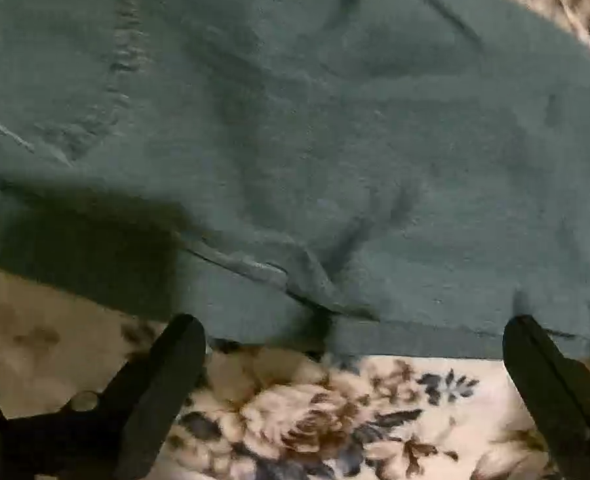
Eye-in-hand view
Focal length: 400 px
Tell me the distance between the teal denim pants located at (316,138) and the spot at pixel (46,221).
15.3 cm or so.
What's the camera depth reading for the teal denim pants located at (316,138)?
19.7 cm from the camera.
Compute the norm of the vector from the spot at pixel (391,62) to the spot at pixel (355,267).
~11.1 cm
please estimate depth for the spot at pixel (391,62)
The depth is 19.7 cm.
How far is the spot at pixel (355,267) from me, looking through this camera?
Somewhere near 20.2 cm.
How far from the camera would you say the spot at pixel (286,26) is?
Roughly 19.3 cm from the viewpoint.
